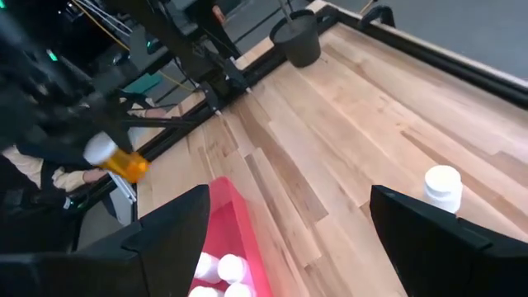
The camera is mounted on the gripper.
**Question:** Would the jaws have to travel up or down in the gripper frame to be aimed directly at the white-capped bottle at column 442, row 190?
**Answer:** down

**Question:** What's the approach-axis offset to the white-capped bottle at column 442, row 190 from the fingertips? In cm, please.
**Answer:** 17.9 centimeters

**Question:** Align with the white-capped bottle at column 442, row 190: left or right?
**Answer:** right

